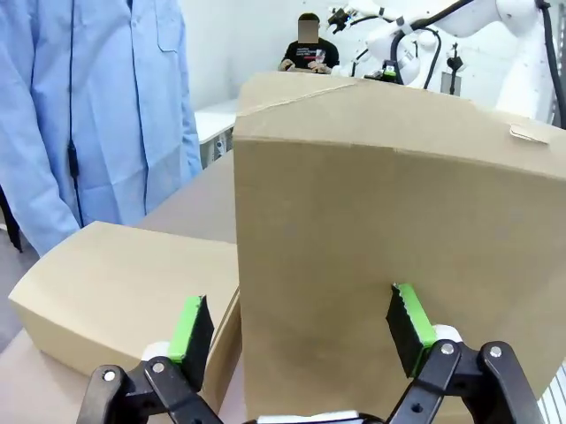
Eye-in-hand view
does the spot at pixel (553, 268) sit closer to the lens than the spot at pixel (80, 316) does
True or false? true
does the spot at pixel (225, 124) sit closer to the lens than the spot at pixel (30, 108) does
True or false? false
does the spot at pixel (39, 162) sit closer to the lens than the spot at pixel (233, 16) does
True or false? true
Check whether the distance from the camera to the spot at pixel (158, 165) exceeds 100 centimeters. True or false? false
